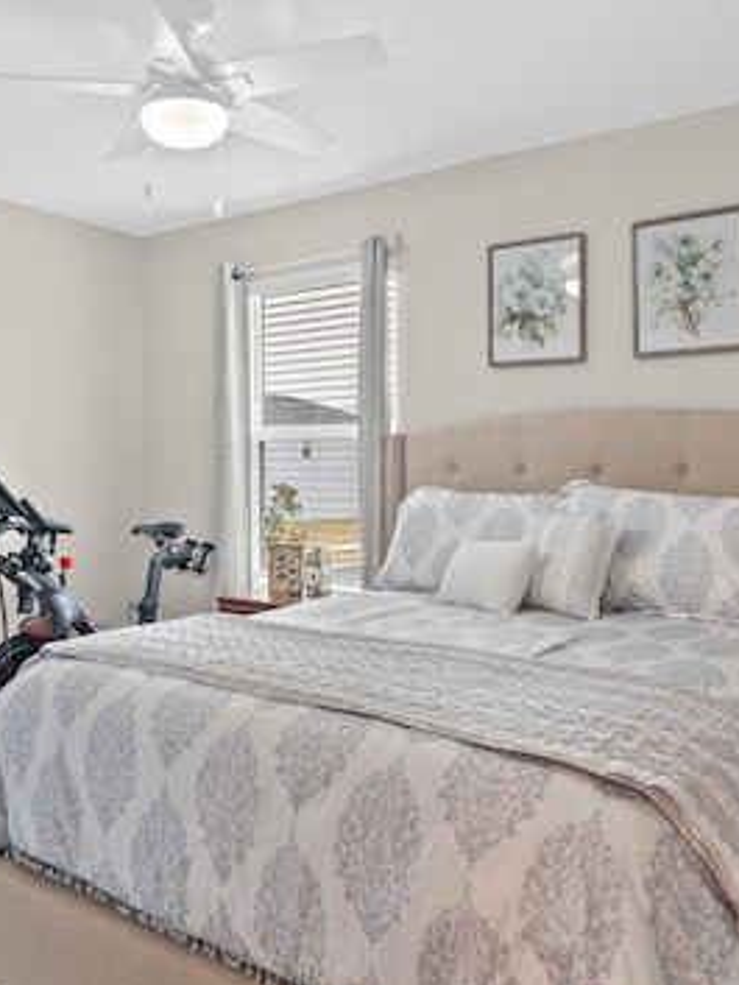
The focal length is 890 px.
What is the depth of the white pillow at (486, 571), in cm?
302.7
